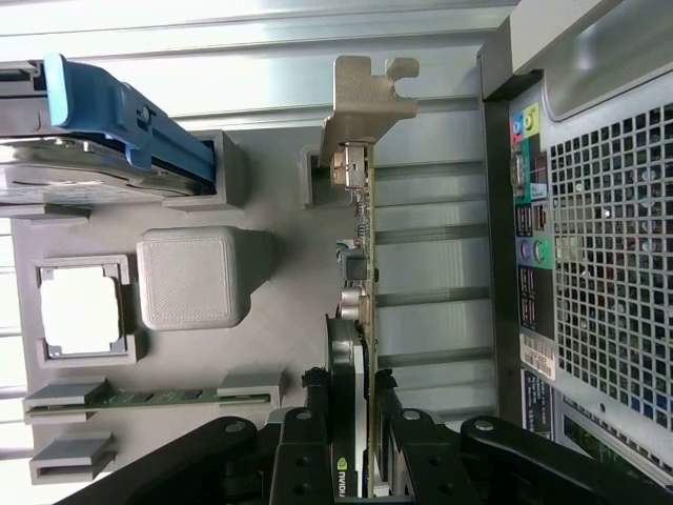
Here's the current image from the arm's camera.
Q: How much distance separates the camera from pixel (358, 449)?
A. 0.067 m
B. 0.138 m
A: B
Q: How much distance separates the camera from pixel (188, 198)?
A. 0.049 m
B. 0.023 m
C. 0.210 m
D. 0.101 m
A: C
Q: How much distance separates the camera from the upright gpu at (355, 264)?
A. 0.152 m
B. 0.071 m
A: A
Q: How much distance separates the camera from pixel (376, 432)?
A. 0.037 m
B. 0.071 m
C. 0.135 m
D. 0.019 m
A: C
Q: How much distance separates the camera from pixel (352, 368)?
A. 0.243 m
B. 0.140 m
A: B
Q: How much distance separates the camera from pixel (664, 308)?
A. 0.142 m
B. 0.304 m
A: A
